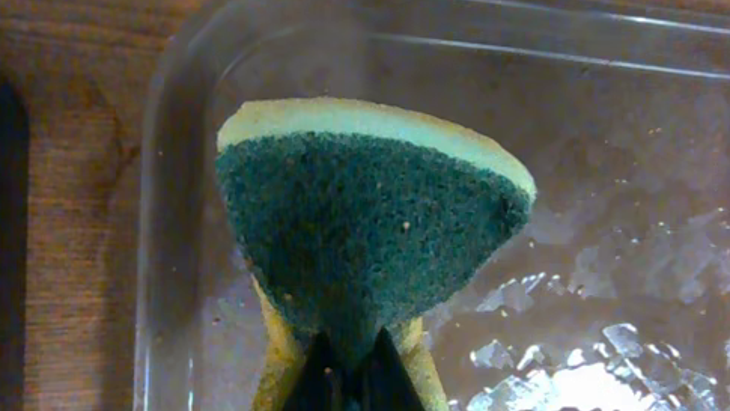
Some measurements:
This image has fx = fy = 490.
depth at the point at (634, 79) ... 6.6 in
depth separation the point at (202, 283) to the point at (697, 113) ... 1.0 in
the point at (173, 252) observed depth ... 5.7 in
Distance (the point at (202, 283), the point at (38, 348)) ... 2.0 in
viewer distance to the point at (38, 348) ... 5.7 in
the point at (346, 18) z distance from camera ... 5.7 in
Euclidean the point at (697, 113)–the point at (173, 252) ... 7.3 in
